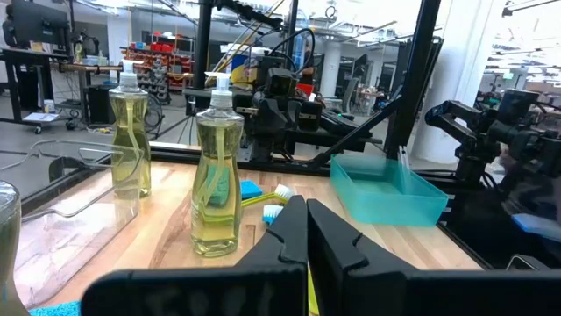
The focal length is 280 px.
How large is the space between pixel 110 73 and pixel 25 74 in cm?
81.7

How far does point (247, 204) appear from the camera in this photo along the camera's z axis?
518mm

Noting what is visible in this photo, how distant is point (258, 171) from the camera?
725 mm

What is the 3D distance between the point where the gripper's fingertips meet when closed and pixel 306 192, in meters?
0.545

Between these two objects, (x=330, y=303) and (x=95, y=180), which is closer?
(x=330, y=303)

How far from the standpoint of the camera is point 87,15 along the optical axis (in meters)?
3.572

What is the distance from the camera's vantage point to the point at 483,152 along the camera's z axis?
0.666 metres

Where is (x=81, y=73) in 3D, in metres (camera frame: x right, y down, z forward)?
(-2.410, -1.037, 3.363)

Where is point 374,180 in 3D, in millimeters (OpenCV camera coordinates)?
(246, 55, 761)

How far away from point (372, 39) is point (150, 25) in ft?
10.203

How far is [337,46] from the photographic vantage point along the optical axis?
399.8 centimetres

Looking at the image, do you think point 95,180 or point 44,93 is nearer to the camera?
point 95,180

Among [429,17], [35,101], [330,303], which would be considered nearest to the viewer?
[330,303]

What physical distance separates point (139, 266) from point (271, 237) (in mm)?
349

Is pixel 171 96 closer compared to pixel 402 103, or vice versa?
pixel 402 103

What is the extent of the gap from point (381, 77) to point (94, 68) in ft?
12.103

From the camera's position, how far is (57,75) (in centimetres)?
341.3

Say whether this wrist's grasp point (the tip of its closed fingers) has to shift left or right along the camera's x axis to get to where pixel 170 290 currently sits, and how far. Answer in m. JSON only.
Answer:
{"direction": "left", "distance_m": 0.024}

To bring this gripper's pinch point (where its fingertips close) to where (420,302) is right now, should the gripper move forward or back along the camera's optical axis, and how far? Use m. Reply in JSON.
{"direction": "back", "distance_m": 0.073}

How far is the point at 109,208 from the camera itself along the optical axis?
411mm

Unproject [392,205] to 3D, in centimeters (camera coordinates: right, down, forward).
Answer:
(20.7, 8.7, 53.7)

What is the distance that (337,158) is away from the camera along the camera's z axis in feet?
2.464

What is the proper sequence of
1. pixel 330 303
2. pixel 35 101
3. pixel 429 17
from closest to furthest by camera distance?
1. pixel 330 303
2. pixel 429 17
3. pixel 35 101

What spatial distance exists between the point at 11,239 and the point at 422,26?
806 mm

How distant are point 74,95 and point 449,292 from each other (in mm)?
4447

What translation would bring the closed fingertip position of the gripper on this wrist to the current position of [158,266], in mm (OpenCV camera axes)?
(-168, 115, 246)

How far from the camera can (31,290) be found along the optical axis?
0.281m
